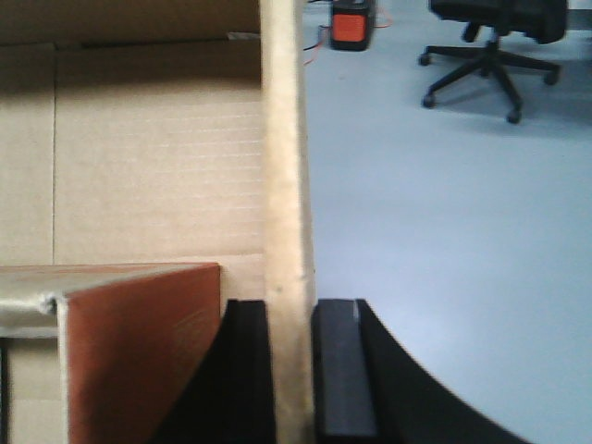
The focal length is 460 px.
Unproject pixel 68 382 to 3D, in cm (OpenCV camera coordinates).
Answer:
(-6.6, 5.2, 13.5)

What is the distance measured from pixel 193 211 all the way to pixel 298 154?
18.2cm

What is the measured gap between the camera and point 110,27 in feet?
0.885

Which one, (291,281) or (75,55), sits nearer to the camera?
(291,281)

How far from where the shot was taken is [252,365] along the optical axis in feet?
0.283

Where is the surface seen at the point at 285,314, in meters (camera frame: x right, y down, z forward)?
(-0.002, 0.025, 0.104)

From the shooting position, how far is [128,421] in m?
0.167

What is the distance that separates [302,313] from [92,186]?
0.227m

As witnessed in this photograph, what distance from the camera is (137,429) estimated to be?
0.580 feet

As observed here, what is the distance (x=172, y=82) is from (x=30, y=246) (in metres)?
0.138

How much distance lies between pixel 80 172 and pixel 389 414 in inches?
10.77

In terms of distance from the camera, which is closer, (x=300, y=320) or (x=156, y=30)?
(x=300, y=320)

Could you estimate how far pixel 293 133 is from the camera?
10.4cm

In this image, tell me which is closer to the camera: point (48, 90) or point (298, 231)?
point (298, 231)

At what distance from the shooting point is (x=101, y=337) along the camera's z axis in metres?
0.140

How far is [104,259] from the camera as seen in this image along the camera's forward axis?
284mm

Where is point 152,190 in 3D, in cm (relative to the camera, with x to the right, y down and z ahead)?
(-8.8, -1.1, 28.2)

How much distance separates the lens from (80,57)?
30.0cm

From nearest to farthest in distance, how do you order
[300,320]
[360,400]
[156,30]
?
[360,400], [300,320], [156,30]

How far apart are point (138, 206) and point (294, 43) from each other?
19.6 centimetres

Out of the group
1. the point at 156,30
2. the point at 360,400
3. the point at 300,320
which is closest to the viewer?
the point at 360,400

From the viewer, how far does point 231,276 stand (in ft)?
0.905

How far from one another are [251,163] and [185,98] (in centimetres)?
5.9
